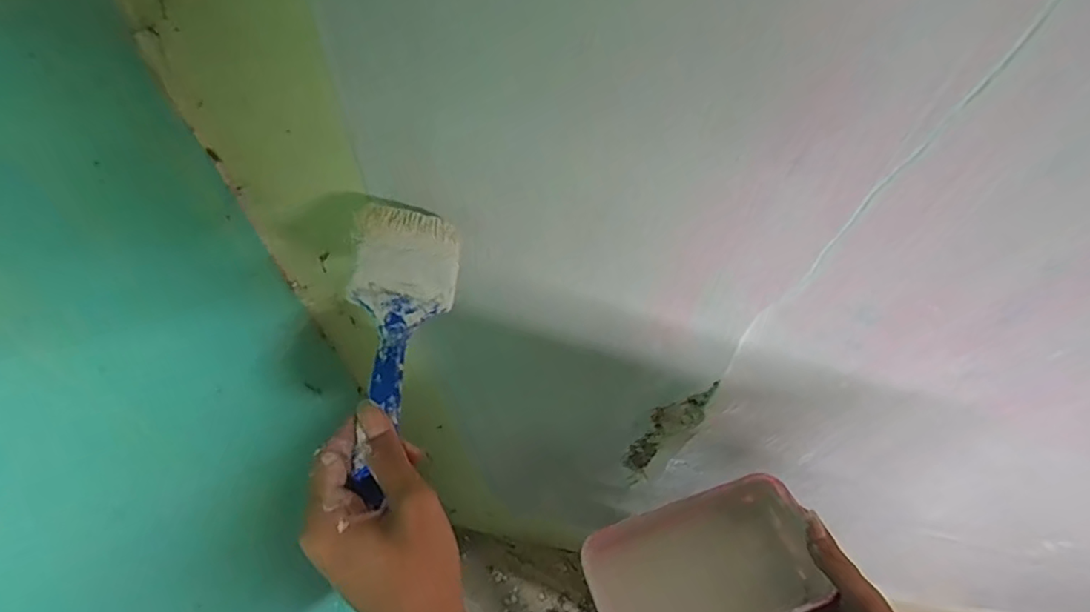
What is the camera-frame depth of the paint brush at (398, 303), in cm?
34.4
